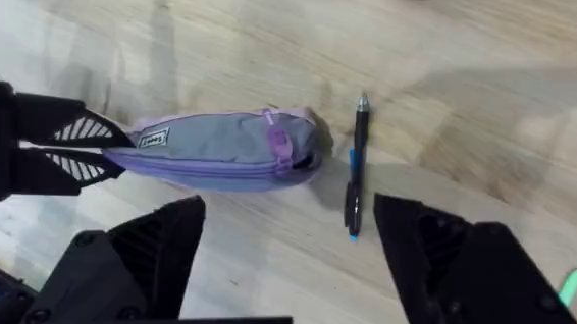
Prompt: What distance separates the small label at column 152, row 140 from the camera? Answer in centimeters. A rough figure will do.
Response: The camera is 38 centimeters from the small label at column 152, row 140.

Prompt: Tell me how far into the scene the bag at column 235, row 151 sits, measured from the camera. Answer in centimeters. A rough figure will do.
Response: The camera is 31 centimeters from the bag at column 235, row 151.

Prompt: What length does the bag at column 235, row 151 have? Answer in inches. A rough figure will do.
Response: Estimated 8 inches.

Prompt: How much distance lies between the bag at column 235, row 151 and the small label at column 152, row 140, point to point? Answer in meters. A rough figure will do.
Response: Straight line: 0.11 meters.

